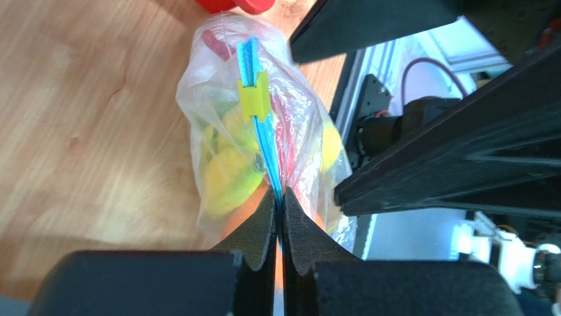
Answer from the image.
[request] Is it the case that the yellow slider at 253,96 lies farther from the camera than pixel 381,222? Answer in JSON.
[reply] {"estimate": false}
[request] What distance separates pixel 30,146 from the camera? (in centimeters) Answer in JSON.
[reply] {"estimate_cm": 23.2}
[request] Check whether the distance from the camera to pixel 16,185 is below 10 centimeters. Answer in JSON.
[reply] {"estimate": false}
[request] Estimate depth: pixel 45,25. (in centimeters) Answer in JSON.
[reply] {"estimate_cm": 23.6}
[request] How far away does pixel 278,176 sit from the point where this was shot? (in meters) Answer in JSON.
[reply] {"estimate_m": 0.126}
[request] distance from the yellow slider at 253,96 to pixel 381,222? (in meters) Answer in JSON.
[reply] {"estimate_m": 0.488}
